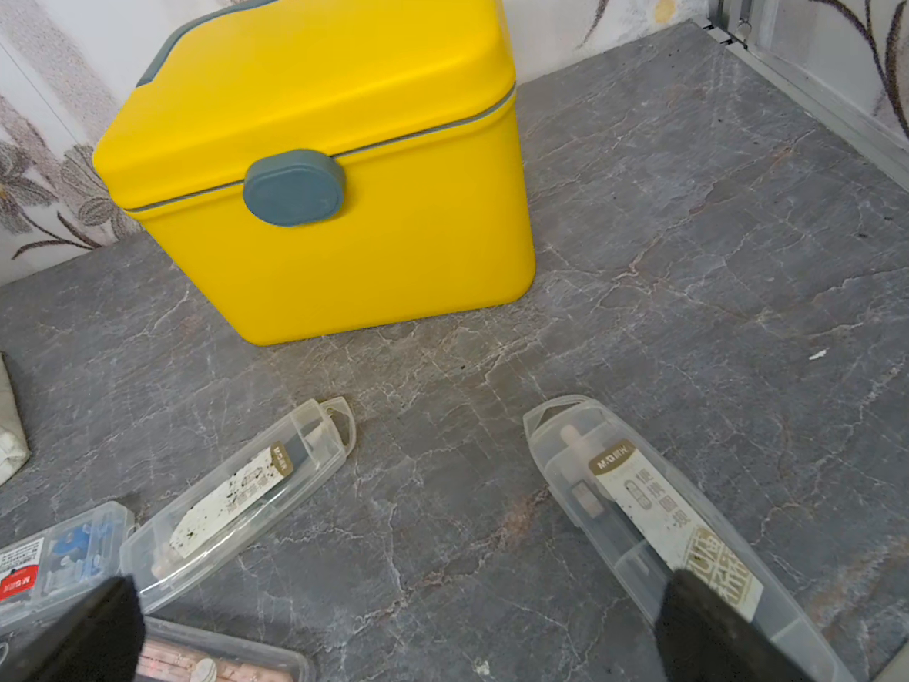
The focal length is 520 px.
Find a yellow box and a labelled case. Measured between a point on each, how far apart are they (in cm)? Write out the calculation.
Yellow box: at (310, 151), depth ≈ 23.2 cm
Labelled case: at (622, 492), depth ≈ 21.8 cm
Offset across the image ≈ 19.1 cm
Depth offset = 23.2 − 21.8 = 1.4 cm
Straight-line distance = √(offset across the image² + depth offset²) = √(19.1² + 1.4²) = 19.2 cm
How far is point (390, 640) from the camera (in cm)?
22.8
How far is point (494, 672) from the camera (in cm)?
20.8
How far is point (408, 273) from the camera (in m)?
0.294
